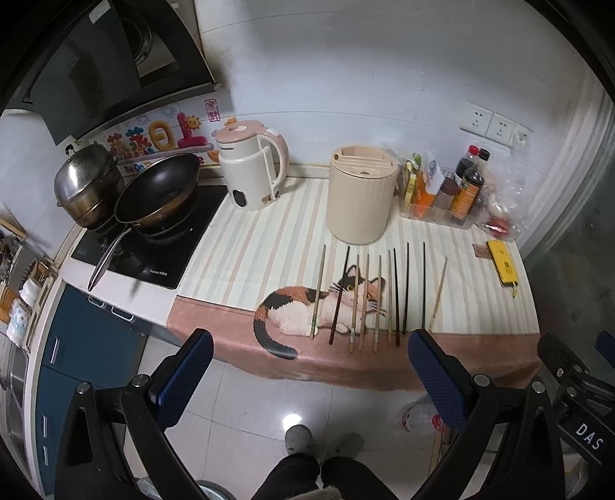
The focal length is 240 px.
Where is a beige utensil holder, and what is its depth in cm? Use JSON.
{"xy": [361, 172], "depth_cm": 42.5}
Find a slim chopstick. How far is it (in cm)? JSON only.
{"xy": [317, 301], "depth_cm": 48.7}
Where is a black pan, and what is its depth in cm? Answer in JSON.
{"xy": [157, 195], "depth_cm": 65.5}
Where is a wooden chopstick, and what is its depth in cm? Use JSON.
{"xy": [366, 280], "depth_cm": 51.0}
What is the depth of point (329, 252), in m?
0.56
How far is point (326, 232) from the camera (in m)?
0.60
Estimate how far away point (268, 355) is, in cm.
43.4
